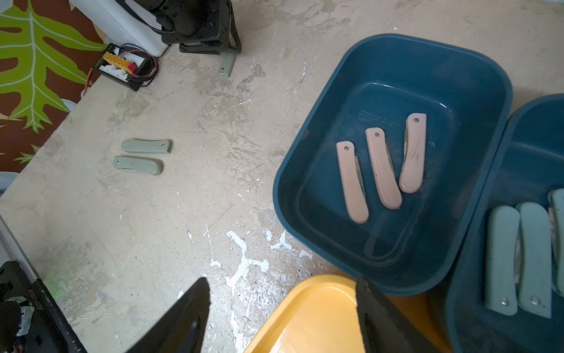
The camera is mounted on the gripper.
gripper-frame offset to the blue tray @ (396, 76) ... 15.0 cm to the right; 8.0 cm up; 22.6 cm forward
